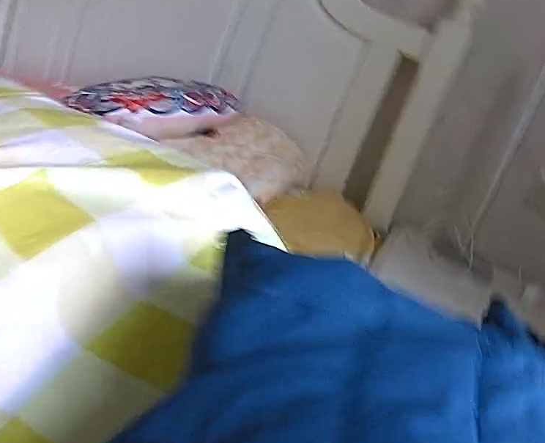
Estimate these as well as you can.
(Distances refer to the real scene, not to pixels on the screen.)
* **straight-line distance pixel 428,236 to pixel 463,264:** 10.6 centimetres
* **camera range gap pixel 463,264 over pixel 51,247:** 62.5 centimetres
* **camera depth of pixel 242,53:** 99.2 centimetres
